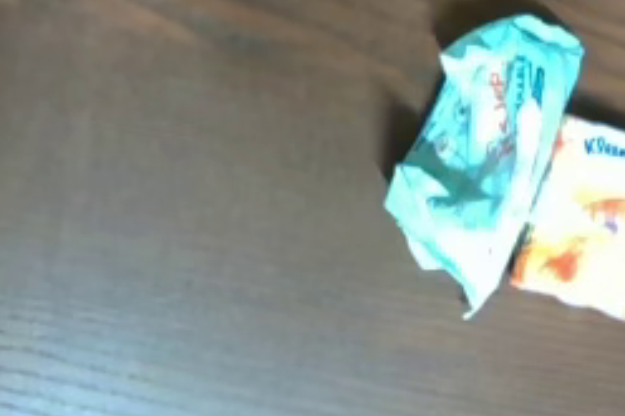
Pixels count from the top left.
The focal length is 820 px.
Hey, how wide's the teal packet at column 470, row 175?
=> 0.048 meters.
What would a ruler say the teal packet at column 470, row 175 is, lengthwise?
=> 0.109 meters.
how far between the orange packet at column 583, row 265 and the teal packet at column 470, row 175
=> 0.059 meters.
